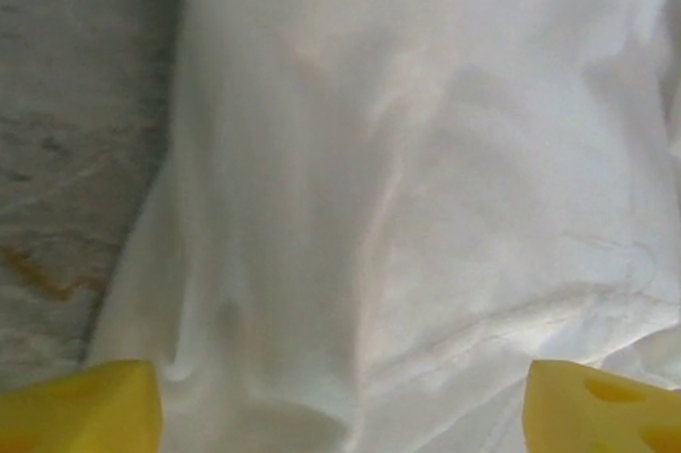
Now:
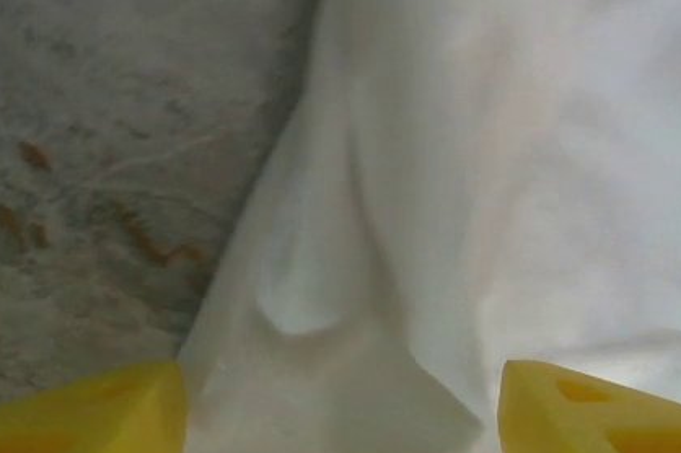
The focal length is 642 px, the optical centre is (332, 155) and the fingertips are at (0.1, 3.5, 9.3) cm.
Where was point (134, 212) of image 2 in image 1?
[25, 253]
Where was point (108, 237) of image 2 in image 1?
[1, 281]
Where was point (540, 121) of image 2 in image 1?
[430, 108]
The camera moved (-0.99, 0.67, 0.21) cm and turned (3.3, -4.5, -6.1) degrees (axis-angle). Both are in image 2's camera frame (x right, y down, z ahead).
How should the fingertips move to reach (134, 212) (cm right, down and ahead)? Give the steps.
In image 1: (25, 253)
Lens distortion: small
Corrected for the turn = (25, 253) rotated by (-3.3, 4.5, 6.1) degrees = (72, 257)
Disparity in x = 72 - 134 = -62 px
Pixels from centre = 72 - 332 = -260 px
Depth = (focal length × move right - pixels from centre × move ahead) / disparity = (642 × (-0.99) - (-260) × 0.21) / (-62) = (-635.58 - (-54.6)) / (-62) = -580.98 / (-62) = 9.4 cm
Right of the camera = (x - centre x) × depth / focal length = (134 - 332) × 9.4 / 642 = -2.9 cm
Down from the camera = (y - centre y) × depth / focal length = (212 - 155) × 9.4 / 642 = 0.8 cm
From the fingertips = (right, down, depth) - fingertips = (-2.9, 0.8, 9.4) - (0.1, 3.5, 9.3) = (-3.0, -2.7, 0.1) cm
Between the fingers? no
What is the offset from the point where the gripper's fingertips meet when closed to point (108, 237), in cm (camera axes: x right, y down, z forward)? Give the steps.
In image 1: (1, 281)
Lens distortion: small
Corrected for the turn = (1, 281) rotated by (-3.3, 4.5, 6.1) degrees = (46, 282)
Disparity in x = 46 - 108 = -62 px
Pixels from centre = 46 - 332 = -286 px
Depth = (focal length × move right - pixels from centre × move ahead) / disparity = (642 × (-0.99) - (-286) × 0.21) / (-62) = (-635.58 - (-60.06)) / (-62) = -575.52 / (-62) = 9.3 cm
Right of the camera = (x - centre x) × depth / focal length = (108 - 332) × 9.3 / 642 = -3.2 cm
Down from the camera = (y - centre y) × depth / focal length = (237 - 155) × 9.3 / 642 = 1.2 cm
From the fingertips = (right, down, depth) - fingertips = (-3.2, 1.2, 9.3) - (0.1, 3.5, 9.3) = (-3.3, -2.3, 0.0) cm
Between the fingers? no
